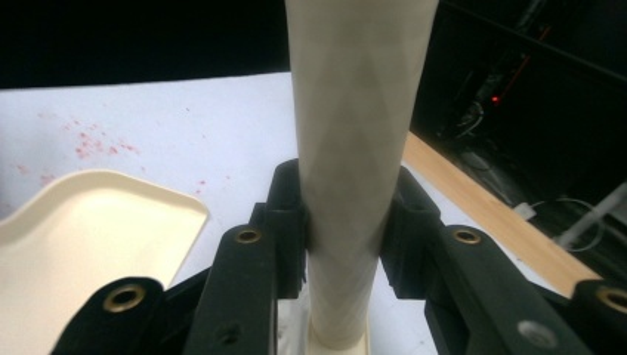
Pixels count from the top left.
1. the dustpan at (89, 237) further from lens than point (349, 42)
Yes.
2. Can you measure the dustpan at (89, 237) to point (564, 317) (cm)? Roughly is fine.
Roughly 27 centimeters.
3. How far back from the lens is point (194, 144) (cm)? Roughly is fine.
Roughly 33 centimeters.
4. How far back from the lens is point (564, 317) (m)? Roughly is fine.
Roughly 0.06 meters.
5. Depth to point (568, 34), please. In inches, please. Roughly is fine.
Roughly 58 inches.
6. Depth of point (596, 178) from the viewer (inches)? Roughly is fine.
Roughly 51 inches.
